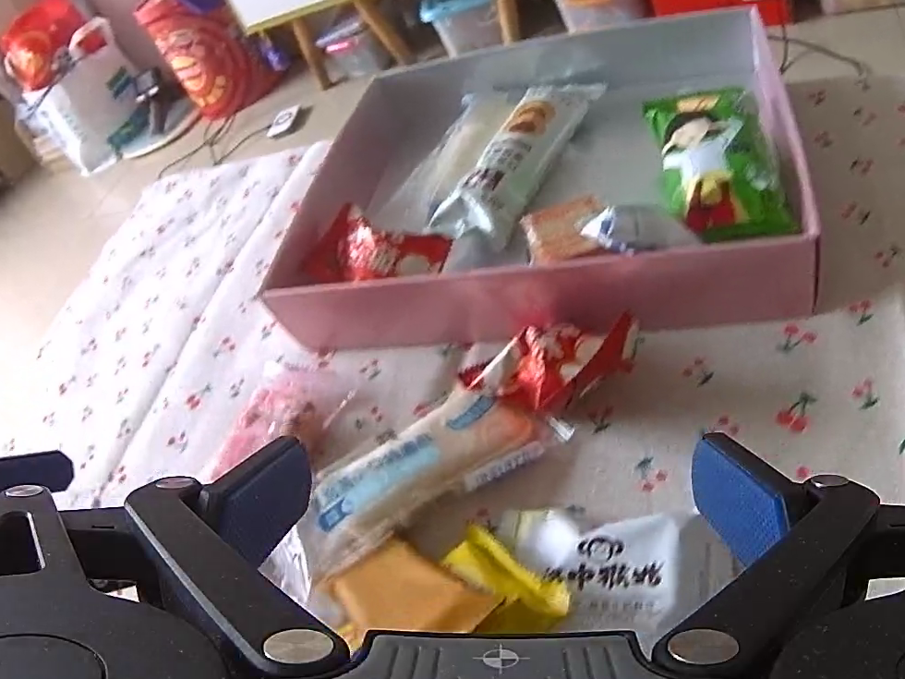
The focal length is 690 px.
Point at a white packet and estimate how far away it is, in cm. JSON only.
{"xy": [518, 160], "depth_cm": 35.0}
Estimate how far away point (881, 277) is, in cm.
26.2
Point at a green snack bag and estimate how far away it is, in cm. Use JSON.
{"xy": [723, 186], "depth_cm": 26.8}
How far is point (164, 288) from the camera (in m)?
0.449
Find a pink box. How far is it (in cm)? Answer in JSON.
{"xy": [405, 110], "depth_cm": 44.7}
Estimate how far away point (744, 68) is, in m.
0.387
